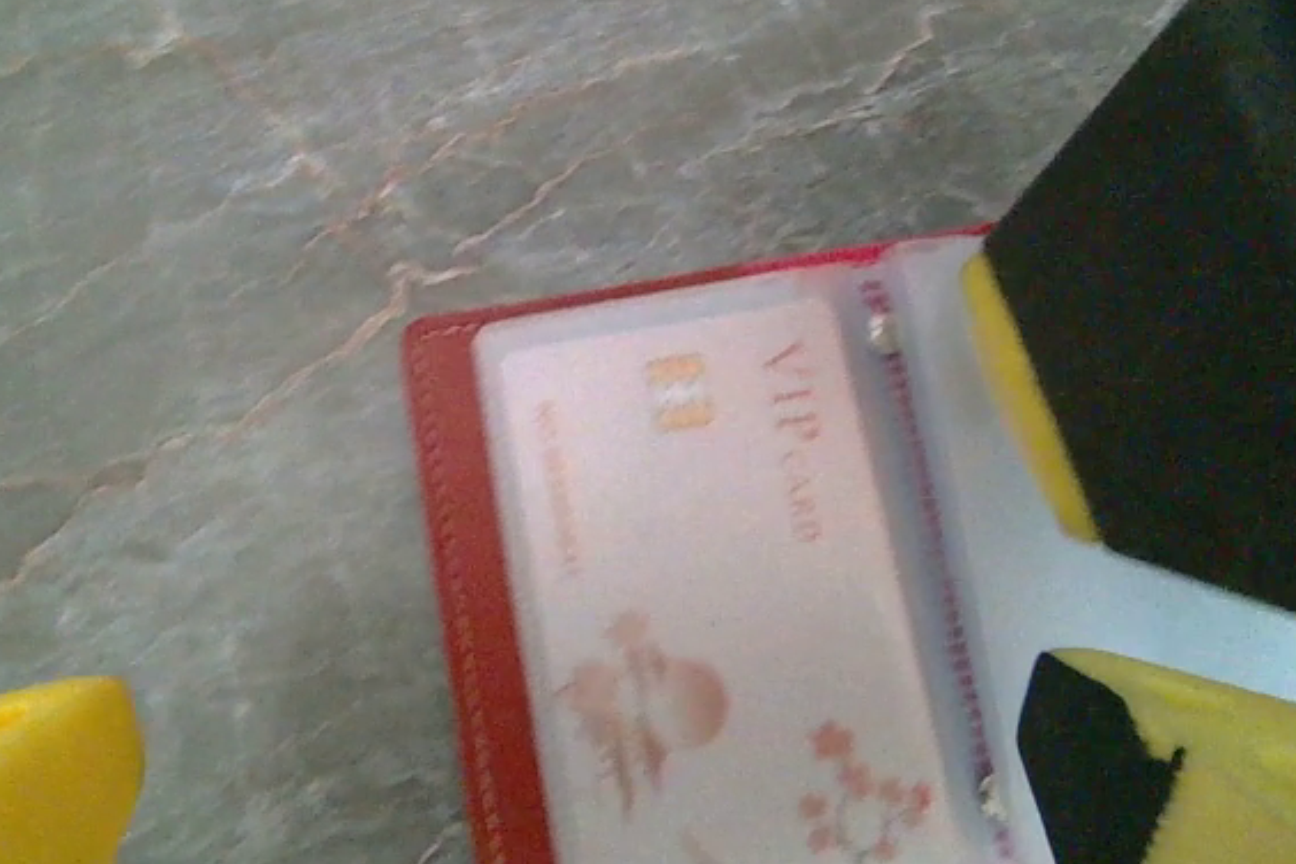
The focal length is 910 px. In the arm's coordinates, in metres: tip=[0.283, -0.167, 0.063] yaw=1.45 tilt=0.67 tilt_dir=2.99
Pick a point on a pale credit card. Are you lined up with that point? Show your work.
Pale credit card: at (738, 743)
Where the gripper would land if it went straight down: (574, 651)
Gap right in the image ≈ 0.025 m
Gap up in the image ≈ -0.014 m
Image right, in the arm's axes = (cos(yaw), sin(yaw)) = (cos(1.45), sin(1.45)) = (0.121, 0.993)
Image up, in the arm's axes = (-sin(yaw), cos(yaw)) = (-0.993, 0.121)
Move = gap right × image right + gap up × image up = 0.025 × (0.121, 0.993) + (-0.014) × (-0.993, 0.121) = (0.017, 0.023) m
Target = tip + move = (0.283, -0.167) + (0.017, 0.023) = (0.300, -0.144) m
Length of the move = √(0.017² + 0.023²) = 0.029 m
Lined up (within 0.02 m)? 0.029 ≥ 0.02, so no
